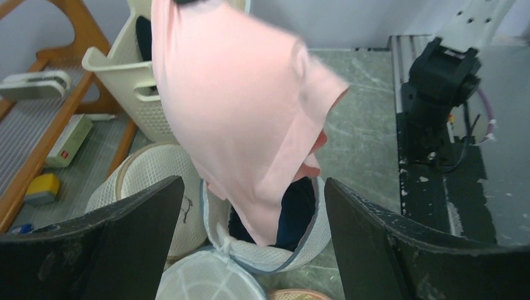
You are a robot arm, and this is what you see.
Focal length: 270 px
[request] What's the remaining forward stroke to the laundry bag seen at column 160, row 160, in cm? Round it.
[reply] 14 centimetres
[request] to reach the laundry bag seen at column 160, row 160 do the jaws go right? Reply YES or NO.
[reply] NO
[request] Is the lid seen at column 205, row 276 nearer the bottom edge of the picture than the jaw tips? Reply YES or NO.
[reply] YES
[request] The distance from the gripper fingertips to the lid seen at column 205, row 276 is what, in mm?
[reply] 224 millimetres
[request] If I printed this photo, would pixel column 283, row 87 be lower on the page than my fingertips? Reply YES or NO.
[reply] NO
